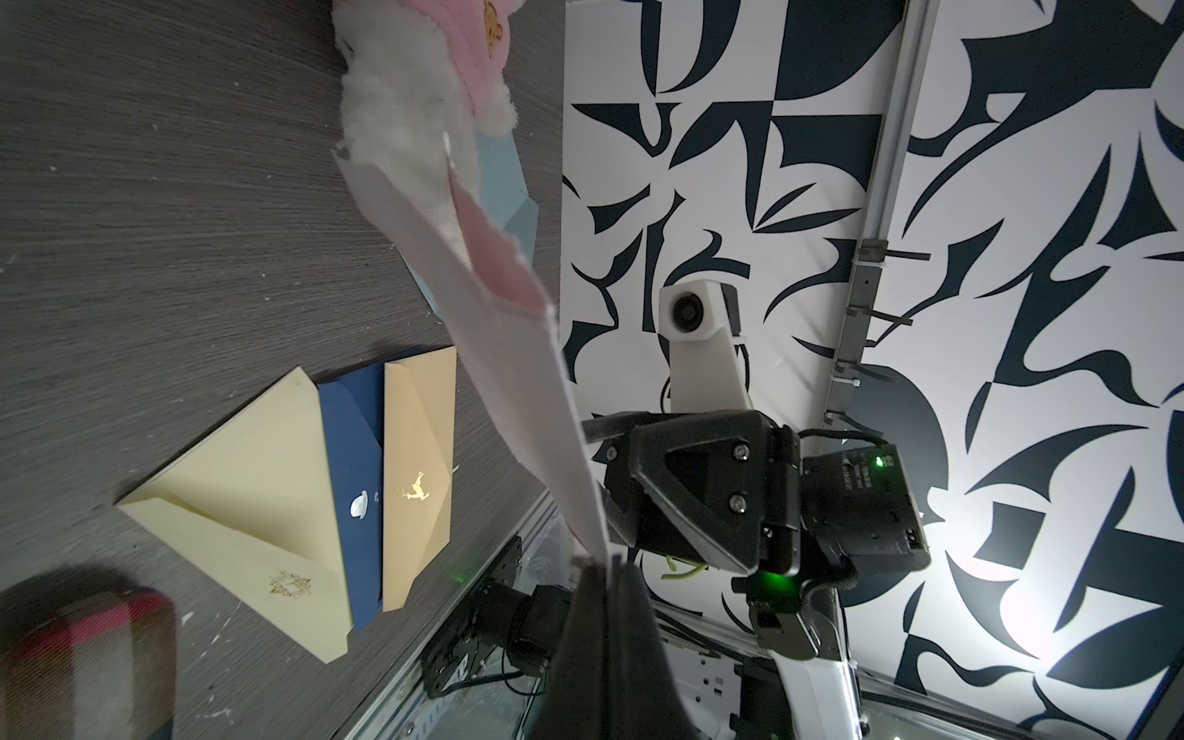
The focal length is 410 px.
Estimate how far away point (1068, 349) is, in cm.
52.9
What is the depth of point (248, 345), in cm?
25.9
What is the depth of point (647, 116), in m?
0.631
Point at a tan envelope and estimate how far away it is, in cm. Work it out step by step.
Position in the image: (421, 525)
Opposite edges: (384, 478), (451, 480)
Size in pixels = √((451 - 384)² + (480 - 478)²) = 67 px
Physical size ≈ 5.8 cm
Depth = focal length × physical size / size in pixels = 410 × 5.8 / 67 = 35.5 cm
